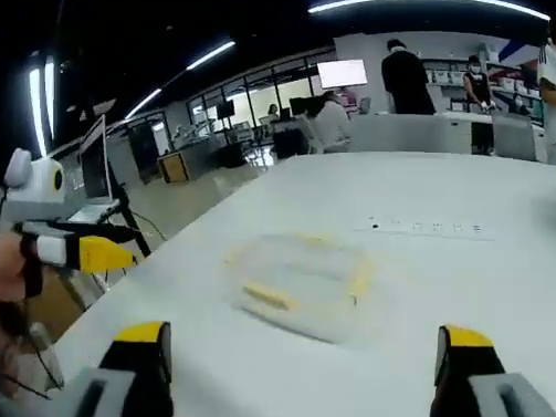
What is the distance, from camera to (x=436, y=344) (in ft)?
0.593

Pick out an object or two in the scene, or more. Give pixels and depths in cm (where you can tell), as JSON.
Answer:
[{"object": "container", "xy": [301, 283], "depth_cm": 33.9}, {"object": "laptop", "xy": [96, 168]}]

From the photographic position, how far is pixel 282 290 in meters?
0.337

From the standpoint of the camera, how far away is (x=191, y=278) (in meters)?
0.417

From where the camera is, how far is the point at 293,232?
48.2 centimetres

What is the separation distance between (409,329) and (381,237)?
20.0cm

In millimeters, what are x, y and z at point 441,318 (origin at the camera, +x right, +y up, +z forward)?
(195, -134, 208)

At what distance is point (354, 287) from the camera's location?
304mm

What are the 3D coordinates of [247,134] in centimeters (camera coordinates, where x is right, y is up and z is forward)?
(-71.2, 165.1, 500.1)

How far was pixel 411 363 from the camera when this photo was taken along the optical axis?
17.4 cm

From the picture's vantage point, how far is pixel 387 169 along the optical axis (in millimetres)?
694

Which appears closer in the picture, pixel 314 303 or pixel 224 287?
pixel 314 303

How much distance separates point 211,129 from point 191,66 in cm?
156.7

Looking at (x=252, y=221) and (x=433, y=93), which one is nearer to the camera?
(x=252, y=221)

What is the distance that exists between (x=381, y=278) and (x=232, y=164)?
4.774 m

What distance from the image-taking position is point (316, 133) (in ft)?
7.229

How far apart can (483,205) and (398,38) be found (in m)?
4.524

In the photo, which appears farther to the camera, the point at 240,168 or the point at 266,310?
the point at 240,168
